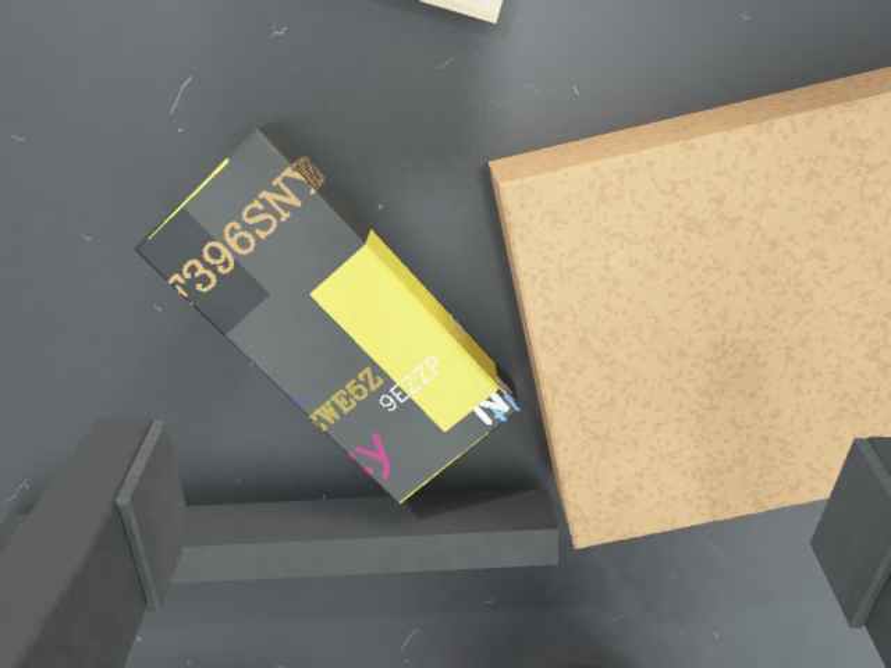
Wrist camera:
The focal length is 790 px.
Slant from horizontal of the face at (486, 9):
0 degrees
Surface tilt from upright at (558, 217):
90 degrees
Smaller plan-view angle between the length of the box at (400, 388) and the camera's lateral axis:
49 degrees
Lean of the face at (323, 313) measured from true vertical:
90 degrees
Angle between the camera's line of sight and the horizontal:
70 degrees
